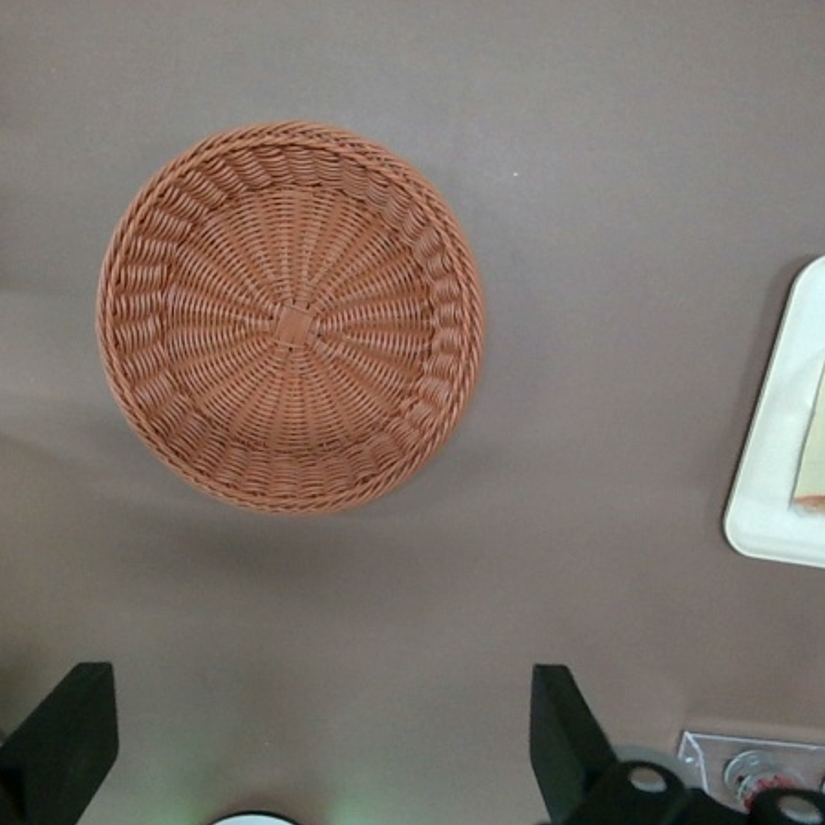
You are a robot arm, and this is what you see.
Say how far the tool tip is from the basket @ (289, 302). Measure in cm. 44.6 cm
